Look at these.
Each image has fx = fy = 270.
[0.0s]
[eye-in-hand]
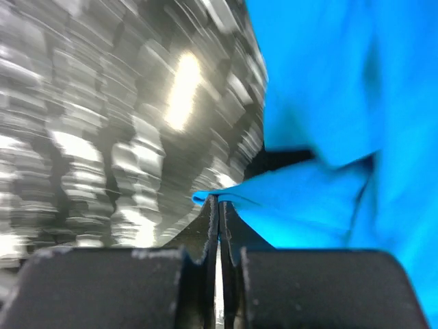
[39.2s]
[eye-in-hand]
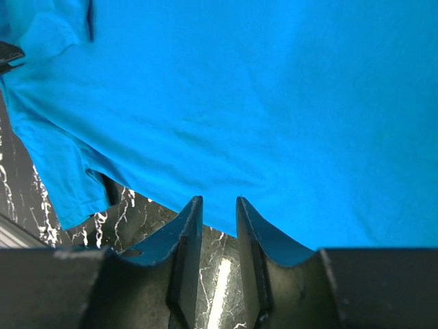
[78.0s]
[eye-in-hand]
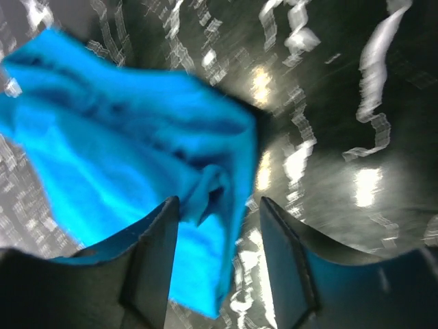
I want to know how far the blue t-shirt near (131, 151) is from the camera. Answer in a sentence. That's 176 mm.
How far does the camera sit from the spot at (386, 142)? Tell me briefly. Estimated at 140 mm.
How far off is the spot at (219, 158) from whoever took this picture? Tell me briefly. 174 mm from the camera.
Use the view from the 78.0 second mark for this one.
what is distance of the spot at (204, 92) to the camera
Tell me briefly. About 175 mm.
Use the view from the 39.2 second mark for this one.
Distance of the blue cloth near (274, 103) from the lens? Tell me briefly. Somewhere near 237 mm.
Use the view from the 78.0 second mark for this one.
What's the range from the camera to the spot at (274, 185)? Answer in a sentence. Its depth is about 187 mm.
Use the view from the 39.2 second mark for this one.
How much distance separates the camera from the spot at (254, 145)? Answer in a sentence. Its depth is about 256 mm.
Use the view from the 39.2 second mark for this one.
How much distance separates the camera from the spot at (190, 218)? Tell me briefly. Roughly 107 mm from the viewpoint.
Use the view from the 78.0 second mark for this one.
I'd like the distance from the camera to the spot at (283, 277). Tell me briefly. Around 95 mm.
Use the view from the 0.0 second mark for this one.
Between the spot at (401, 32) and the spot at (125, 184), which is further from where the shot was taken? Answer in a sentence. The spot at (125, 184) is further away.
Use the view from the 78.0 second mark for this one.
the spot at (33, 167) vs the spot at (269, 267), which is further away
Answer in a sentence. My answer is the spot at (33, 167).
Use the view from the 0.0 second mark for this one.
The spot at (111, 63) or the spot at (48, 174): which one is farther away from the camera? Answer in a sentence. That would be the spot at (48, 174).
